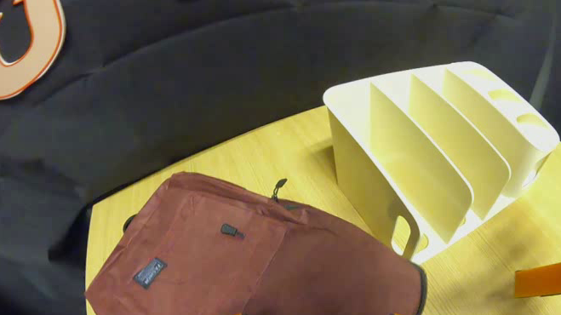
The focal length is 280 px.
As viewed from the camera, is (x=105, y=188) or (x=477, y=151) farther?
(x=105, y=188)

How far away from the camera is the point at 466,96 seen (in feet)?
1.283

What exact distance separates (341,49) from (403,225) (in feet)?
1.356

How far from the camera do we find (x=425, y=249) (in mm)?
324

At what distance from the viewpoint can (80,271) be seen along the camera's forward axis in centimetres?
47.3

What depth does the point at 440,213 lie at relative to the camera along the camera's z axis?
12.64 inches

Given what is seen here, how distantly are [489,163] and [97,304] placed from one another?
0.575m

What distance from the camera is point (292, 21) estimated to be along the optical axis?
1.431 ft

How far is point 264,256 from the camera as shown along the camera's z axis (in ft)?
1.051

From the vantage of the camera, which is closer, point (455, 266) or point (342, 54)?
point (455, 266)

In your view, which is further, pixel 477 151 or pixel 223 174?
pixel 223 174

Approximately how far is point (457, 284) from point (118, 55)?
25.21 inches

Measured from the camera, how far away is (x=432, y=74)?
1.372 feet

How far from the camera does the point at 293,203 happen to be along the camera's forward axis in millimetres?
369

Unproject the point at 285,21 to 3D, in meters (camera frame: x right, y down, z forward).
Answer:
(0.001, -0.279, 0.432)

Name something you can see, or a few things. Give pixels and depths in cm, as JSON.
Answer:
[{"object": "table", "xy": [498, 287], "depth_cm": 24.7}, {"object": "schoolbag", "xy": [243, 295], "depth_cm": 29.2}]

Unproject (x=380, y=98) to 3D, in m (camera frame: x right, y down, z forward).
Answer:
(0.143, -0.106, 0.379)

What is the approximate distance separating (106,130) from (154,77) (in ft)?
0.495
